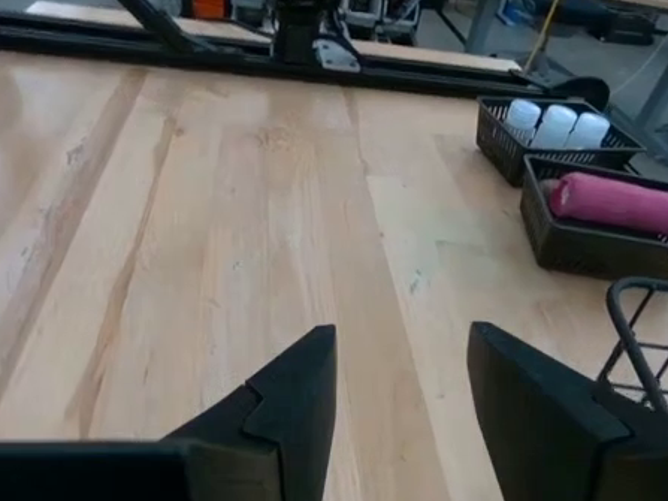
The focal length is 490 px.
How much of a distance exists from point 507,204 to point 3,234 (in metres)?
0.428

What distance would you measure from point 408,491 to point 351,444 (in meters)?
0.038

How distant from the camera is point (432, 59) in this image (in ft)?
2.437

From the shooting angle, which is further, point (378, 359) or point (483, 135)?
point (483, 135)

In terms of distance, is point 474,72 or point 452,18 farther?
point 452,18

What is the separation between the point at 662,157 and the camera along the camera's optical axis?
8.676 ft

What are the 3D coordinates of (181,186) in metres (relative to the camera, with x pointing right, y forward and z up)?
(-0.131, 0.424, 0.055)

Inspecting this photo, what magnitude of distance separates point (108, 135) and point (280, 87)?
22.0 centimetres

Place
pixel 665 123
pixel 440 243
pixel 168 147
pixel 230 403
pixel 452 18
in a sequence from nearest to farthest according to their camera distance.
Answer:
1. pixel 230 403
2. pixel 440 243
3. pixel 168 147
4. pixel 665 123
5. pixel 452 18

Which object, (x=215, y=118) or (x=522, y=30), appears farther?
(x=522, y=30)

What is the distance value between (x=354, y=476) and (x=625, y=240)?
0.900 feet

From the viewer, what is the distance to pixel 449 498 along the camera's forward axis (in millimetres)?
249

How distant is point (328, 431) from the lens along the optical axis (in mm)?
91

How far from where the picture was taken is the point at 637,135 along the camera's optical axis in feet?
9.091

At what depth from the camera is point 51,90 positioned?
0.517 meters

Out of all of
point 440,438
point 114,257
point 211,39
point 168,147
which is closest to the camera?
point 440,438

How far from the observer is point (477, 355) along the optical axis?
0.097 meters

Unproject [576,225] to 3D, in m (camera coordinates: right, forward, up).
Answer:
(0.201, 0.394, 0.021)

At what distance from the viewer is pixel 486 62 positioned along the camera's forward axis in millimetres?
769

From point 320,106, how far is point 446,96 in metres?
0.190

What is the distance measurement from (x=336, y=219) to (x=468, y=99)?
0.350 m

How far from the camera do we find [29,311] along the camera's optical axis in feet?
0.998

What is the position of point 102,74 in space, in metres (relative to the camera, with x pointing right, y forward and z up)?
(-0.263, 0.563, 0.200)
